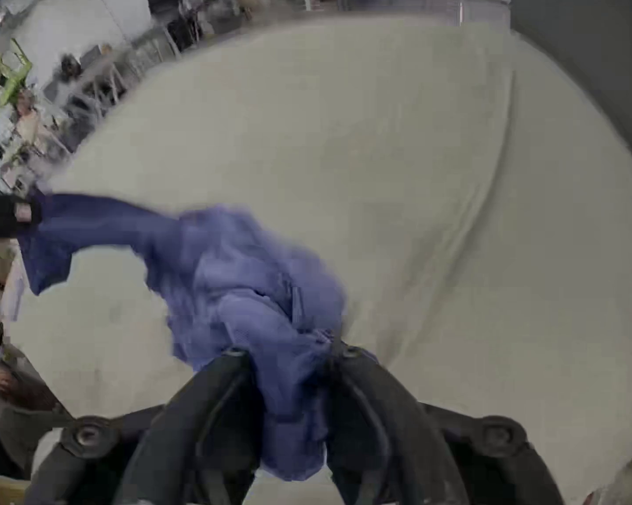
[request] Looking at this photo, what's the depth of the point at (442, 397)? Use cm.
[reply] 20.4 centimeters
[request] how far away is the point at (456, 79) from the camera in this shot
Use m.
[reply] 0.433 meters
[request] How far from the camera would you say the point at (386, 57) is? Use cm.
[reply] 53.0 centimeters
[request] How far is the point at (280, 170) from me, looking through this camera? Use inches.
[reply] 14.9 inches
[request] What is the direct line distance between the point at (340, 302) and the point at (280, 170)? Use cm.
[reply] 23.2 centimeters
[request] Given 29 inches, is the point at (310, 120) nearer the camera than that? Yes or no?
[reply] Yes
